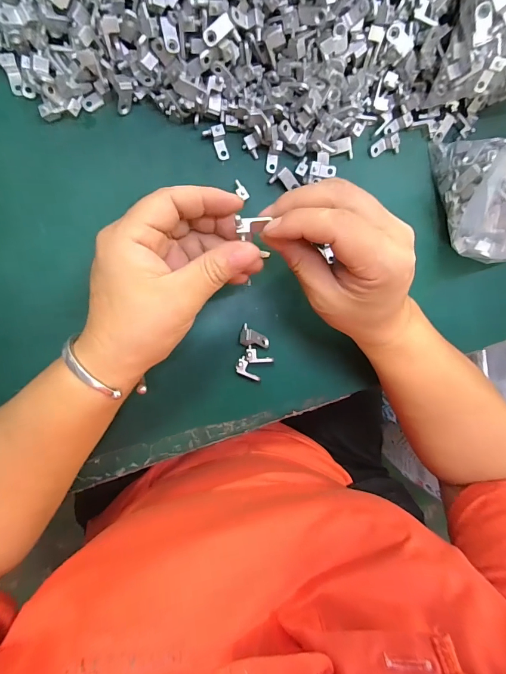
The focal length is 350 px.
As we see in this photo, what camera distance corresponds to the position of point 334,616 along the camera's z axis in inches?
7.38

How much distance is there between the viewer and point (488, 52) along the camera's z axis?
0.242 metres

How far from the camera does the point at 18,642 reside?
17.2 cm

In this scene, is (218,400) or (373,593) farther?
(218,400)

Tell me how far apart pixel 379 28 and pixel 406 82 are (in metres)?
0.049

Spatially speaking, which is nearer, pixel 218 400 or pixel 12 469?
pixel 12 469

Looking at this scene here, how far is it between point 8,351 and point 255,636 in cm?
24.8

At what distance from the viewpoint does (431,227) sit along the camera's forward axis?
307 millimetres

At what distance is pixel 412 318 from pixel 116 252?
192 millimetres

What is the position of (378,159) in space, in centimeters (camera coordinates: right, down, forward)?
(10.9, -15.3, 30.2)

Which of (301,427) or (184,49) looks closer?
(184,49)

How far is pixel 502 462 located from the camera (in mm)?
258

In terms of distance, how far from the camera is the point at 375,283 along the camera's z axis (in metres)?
0.190

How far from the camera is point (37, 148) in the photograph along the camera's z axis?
0.846ft

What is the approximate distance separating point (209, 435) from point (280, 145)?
23.8 centimetres

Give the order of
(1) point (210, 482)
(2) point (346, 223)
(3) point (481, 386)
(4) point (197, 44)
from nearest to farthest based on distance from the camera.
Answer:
(2) point (346, 223), (4) point (197, 44), (3) point (481, 386), (1) point (210, 482)

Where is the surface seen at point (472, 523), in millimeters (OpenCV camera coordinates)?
(154, 132, 246)

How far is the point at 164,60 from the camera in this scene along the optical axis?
0.248 metres

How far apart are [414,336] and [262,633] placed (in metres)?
0.197

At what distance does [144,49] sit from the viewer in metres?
0.236

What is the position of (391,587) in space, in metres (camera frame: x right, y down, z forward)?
(0.078, 0.141, 0.196)

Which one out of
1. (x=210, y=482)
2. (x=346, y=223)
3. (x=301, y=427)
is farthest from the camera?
(x=301, y=427)

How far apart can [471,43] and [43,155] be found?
1.033 feet
